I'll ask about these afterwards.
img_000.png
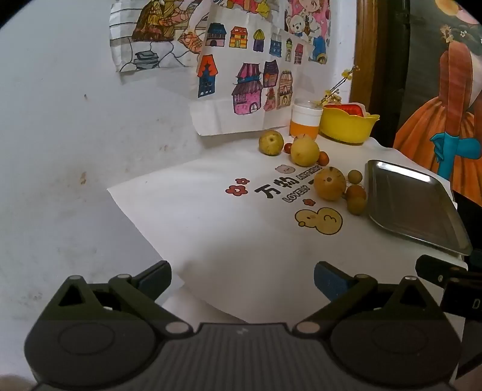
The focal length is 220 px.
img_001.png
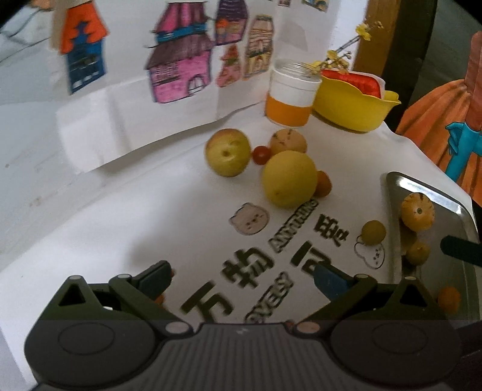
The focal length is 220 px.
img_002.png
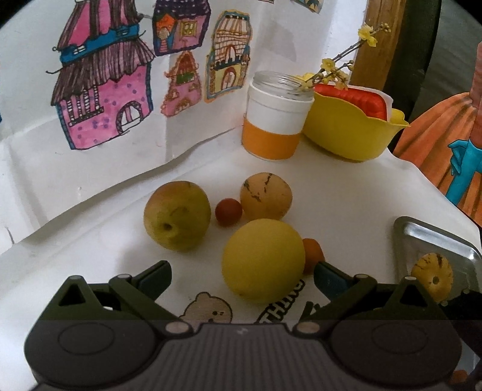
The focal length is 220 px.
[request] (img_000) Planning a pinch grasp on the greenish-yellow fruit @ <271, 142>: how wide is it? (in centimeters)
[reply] 5.1 cm.
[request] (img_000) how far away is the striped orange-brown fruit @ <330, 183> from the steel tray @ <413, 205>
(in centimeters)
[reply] 19.8 cm.
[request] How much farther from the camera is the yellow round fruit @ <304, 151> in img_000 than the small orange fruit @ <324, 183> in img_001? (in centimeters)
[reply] 15.6 cm.
